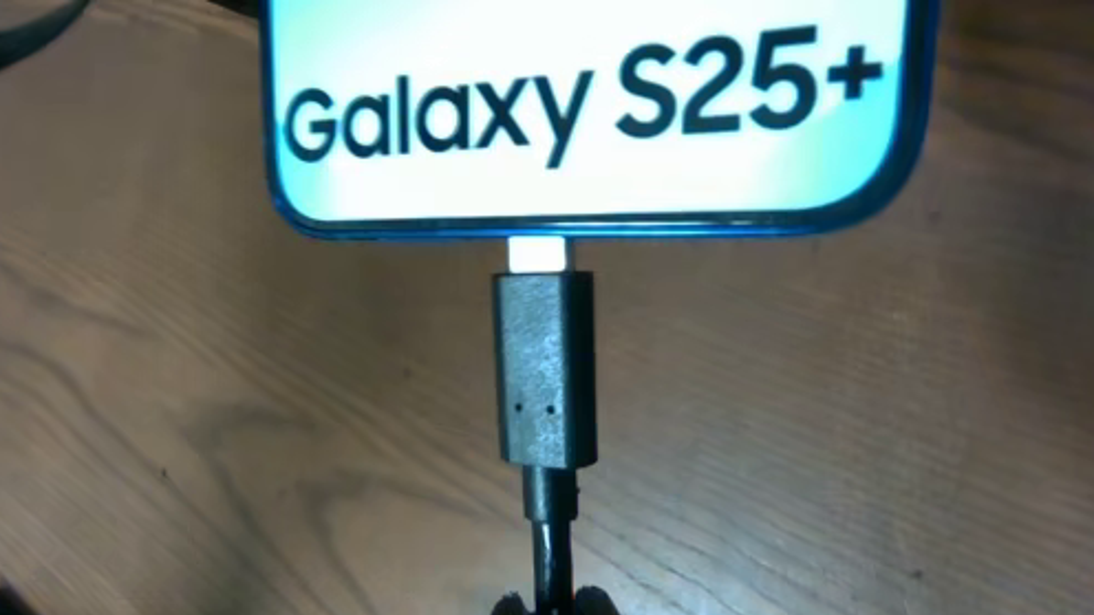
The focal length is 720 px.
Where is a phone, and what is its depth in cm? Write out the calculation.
Location: (479, 117)
Edge pixels: (265, 119), (925, 119)
Span in the image = 925 - 265 = 660 px
Real span: about 7.5 cm
Depth = focal length * real span / span in the image = 720 * 7.5 / 660 = 8.2 cm
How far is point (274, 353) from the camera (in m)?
0.380
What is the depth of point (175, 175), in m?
0.436
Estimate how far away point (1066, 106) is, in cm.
22.4
